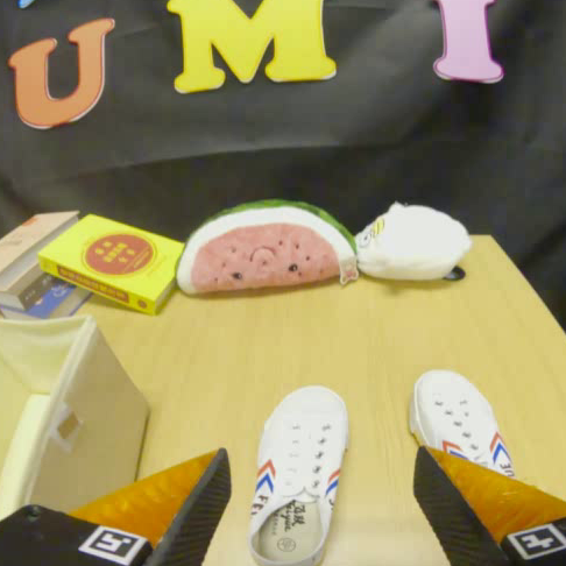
how wide the white plush at pixel <414, 242> is?
Just about 20.0 cm.
I need to know which of the wooden table at pixel <367, 352> and the watermelon-slice plush at pixel <270, 248> is farther from the camera.
I think the watermelon-slice plush.
Quick one: depth of the yellow book at pixel <113, 261>?
Maybe 59.1 cm.
how far away is the white plush at pixel <414, 242> from the camera in this shot
Approximately 59.5 cm.
